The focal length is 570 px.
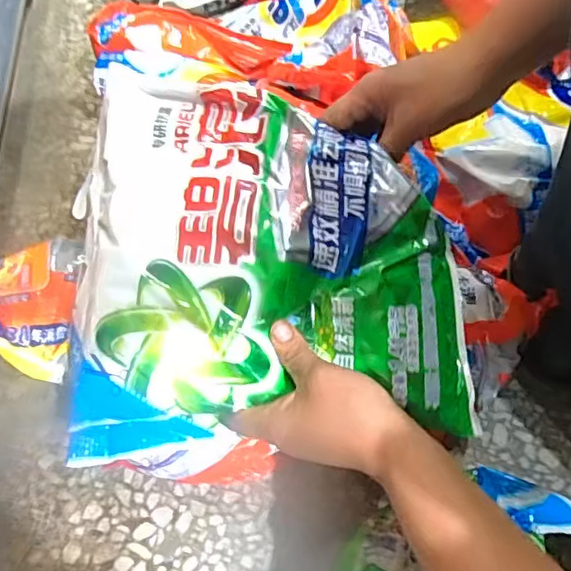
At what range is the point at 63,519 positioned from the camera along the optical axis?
0.451m

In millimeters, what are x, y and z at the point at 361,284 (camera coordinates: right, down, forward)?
(49, 0, 363)

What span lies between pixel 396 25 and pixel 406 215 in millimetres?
211

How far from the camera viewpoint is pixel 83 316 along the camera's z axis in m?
0.384

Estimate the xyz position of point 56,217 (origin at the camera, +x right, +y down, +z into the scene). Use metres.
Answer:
(-0.228, -0.067, 0.570)

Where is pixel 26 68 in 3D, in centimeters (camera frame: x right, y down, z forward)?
(-29.3, -24.5, 65.6)

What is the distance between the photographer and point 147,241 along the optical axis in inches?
14.30

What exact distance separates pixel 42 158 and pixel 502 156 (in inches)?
18.05

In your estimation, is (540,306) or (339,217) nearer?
(339,217)

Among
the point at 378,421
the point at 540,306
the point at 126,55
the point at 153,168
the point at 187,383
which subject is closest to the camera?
the point at 378,421

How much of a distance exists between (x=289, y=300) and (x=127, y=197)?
129 mm

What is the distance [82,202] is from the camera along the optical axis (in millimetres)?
425

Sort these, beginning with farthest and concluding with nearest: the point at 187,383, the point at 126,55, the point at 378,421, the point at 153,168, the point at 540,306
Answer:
the point at 126,55, the point at 540,306, the point at 153,168, the point at 187,383, the point at 378,421

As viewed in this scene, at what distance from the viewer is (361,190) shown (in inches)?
14.41

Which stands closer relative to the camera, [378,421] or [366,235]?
[378,421]

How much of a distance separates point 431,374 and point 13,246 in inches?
16.47

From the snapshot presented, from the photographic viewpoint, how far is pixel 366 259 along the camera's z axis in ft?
1.211

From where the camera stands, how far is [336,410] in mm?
316

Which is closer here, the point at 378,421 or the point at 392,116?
the point at 378,421

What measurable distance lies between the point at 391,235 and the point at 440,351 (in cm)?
8.2

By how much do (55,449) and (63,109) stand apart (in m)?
0.370

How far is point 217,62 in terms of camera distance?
0.572 metres

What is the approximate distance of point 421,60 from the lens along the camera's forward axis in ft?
1.202
